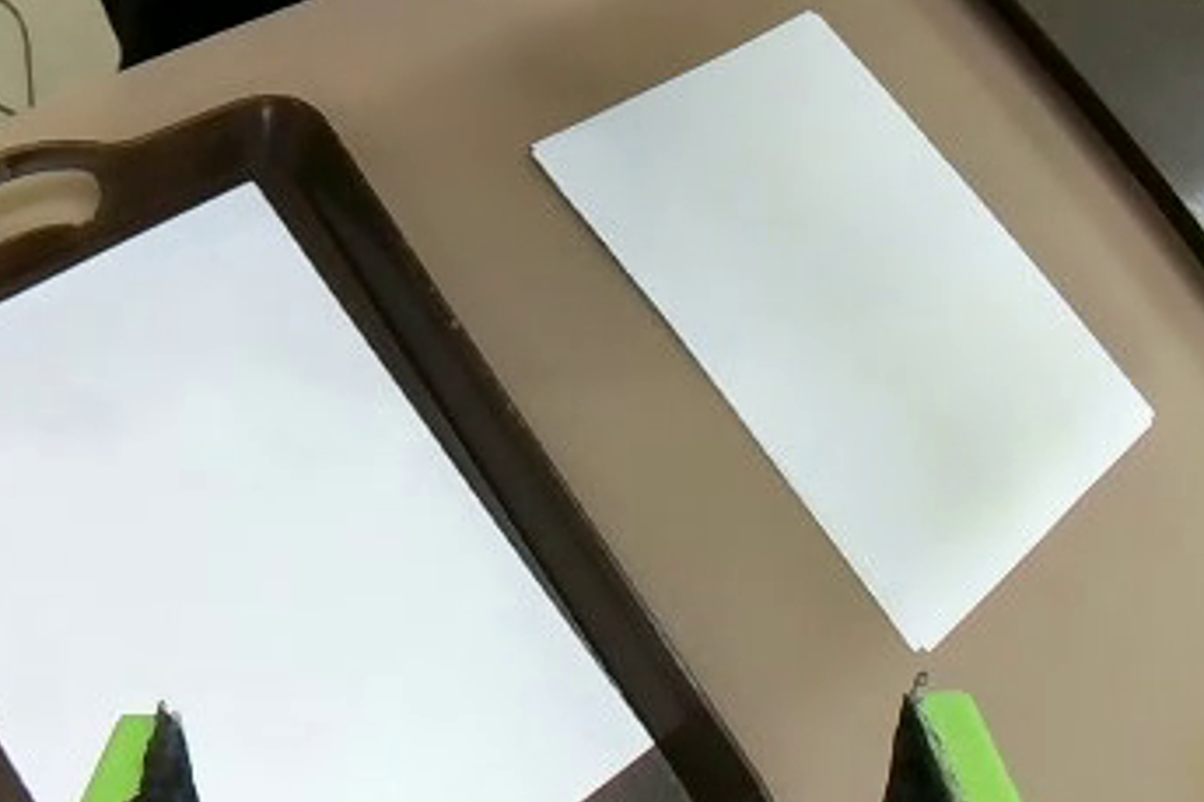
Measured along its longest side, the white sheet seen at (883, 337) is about 11.6 inches.
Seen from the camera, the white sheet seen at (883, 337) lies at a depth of 23.7 inches.
